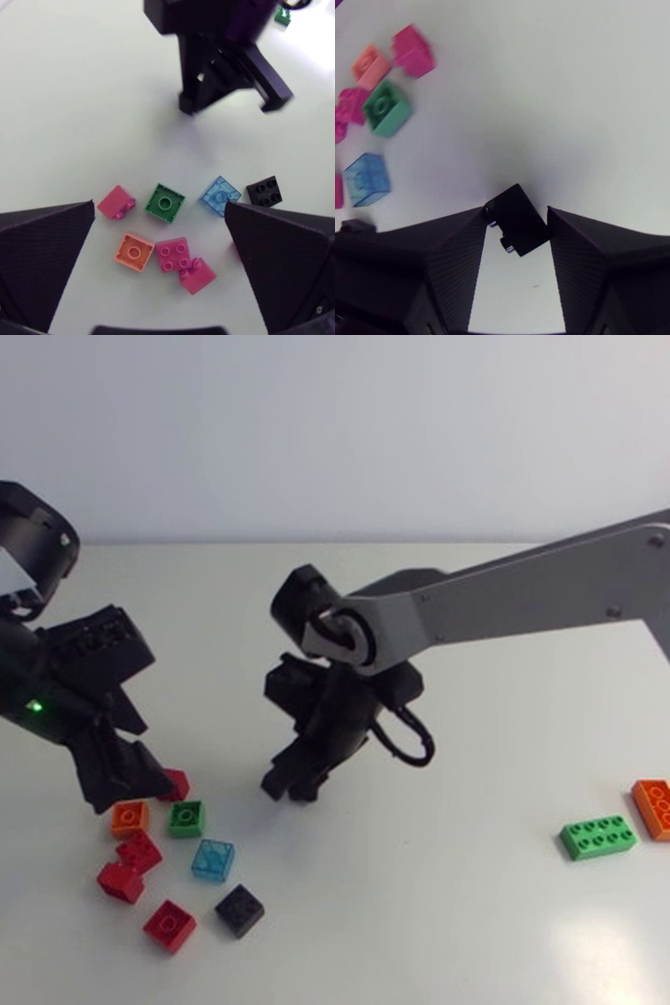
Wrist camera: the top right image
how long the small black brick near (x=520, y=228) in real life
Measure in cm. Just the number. 3.1
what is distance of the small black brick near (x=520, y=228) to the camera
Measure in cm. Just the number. 9.8
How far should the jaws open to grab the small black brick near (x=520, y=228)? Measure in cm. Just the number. 1.9
